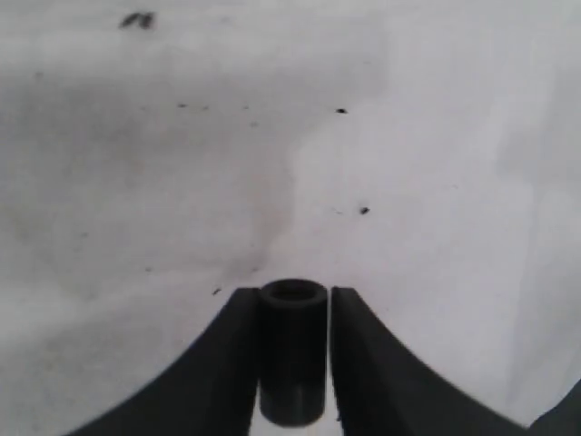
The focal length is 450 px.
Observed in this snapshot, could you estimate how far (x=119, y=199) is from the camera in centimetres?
12.7

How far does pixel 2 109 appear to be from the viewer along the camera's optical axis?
106mm

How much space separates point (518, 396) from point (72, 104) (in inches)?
13.61

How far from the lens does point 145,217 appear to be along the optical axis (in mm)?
132

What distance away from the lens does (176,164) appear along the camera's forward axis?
0.438 feet

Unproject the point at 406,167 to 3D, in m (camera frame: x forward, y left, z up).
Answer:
(0.191, -0.049, 0.013)

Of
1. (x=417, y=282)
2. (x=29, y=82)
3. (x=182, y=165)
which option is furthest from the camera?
(x=417, y=282)

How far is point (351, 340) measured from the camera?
0.090m

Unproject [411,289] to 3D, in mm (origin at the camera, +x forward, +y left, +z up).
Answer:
(218, -59, -44)

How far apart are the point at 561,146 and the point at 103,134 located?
0.250 meters

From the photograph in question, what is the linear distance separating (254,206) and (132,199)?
41mm

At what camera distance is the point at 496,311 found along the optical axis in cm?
27.1

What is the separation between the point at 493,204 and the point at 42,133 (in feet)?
0.693

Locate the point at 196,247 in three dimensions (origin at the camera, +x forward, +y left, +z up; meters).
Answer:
(0.145, 0.031, -0.016)

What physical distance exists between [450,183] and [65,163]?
0.164m

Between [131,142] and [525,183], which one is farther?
[525,183]

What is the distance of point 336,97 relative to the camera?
160 mm

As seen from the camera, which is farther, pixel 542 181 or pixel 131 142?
pixel 542 181

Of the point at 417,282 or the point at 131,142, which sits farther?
the point at 417,282

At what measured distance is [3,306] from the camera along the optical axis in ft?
0.385

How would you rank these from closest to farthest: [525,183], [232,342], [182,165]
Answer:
[232,342], [182,165], [525,183]

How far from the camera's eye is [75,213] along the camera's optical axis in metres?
0.121

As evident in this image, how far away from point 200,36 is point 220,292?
83 millimetres
